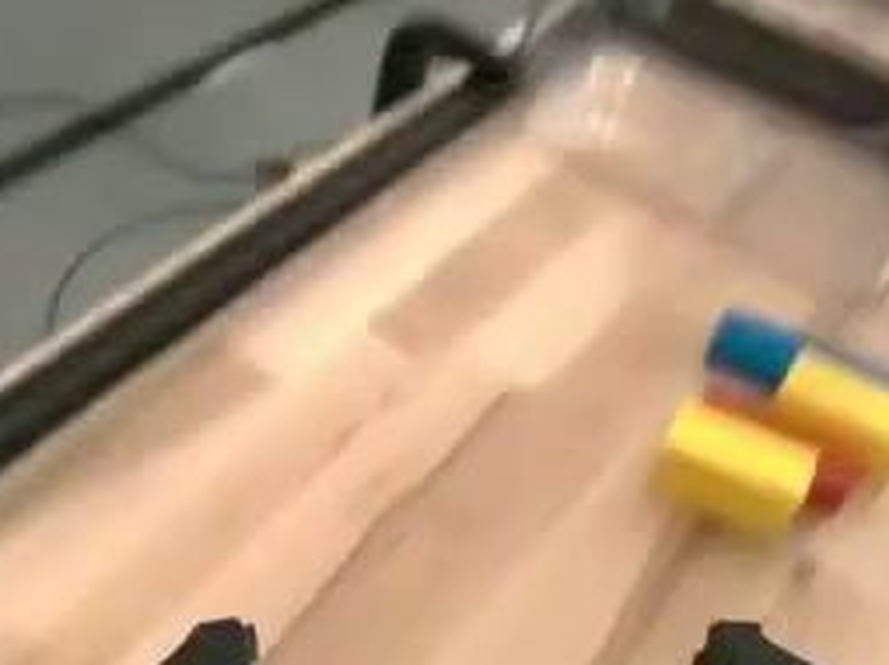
How far should the jaws open to grab the yellow block near 736,467? (Unit: centimeters) Digits only.
=> 5.8
